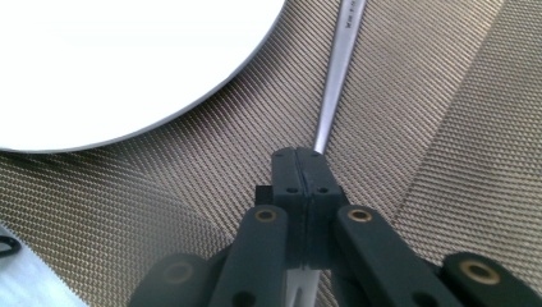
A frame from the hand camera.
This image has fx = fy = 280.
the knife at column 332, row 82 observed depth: 0.130 m.
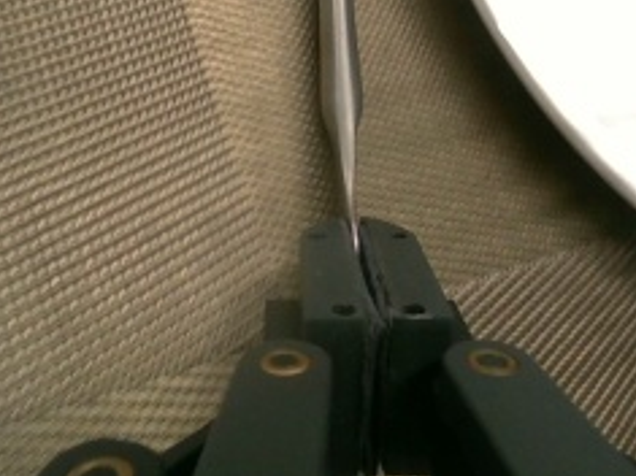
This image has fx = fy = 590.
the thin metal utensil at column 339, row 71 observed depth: 0.128 m.
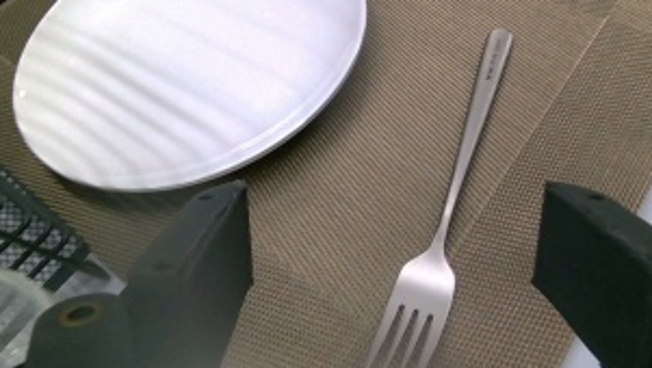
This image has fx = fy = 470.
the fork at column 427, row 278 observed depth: 0.189 m.
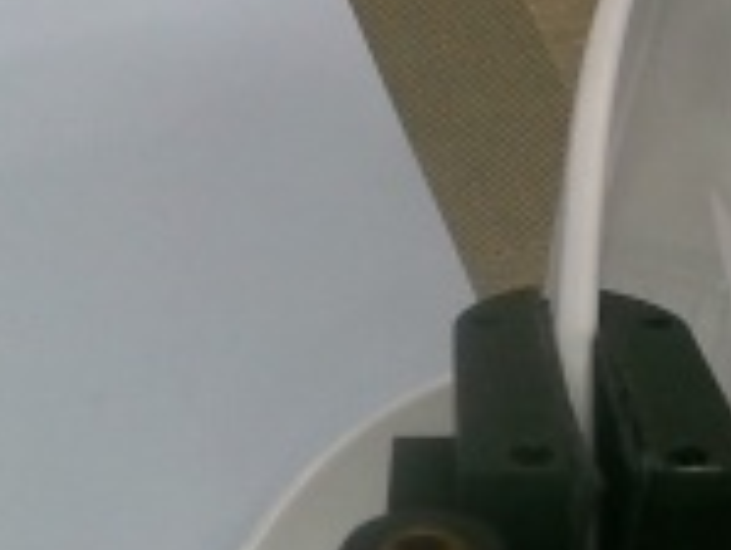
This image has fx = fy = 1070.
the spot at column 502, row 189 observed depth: 0.324 m.
